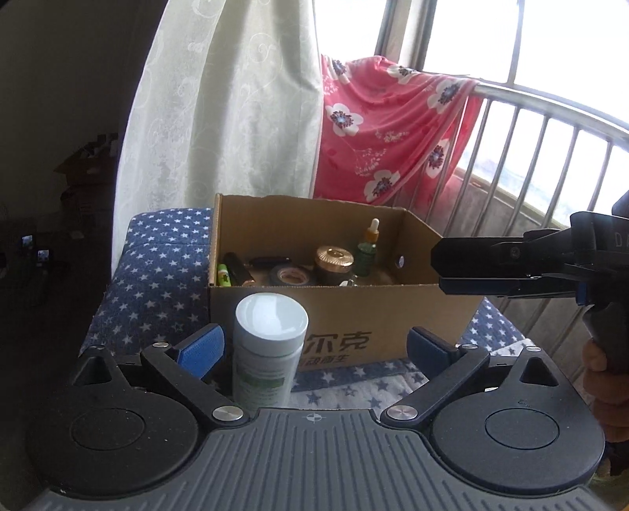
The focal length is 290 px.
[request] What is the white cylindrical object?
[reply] It is a white plastic bottle with a lid.
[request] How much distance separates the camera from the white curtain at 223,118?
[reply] 861 millimetres
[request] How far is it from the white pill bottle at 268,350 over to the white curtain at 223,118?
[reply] 900 millimetres
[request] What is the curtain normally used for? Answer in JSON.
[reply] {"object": "curtain", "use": "covering a window to block light and give privacy"}
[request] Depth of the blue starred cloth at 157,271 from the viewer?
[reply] 370 millimetres
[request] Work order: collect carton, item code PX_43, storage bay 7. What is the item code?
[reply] The item code is PX_43.
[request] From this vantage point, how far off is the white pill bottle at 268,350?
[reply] 180 millimetres
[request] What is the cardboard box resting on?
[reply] It is resting on a surface covered with a blue cloth patterned with white stars.
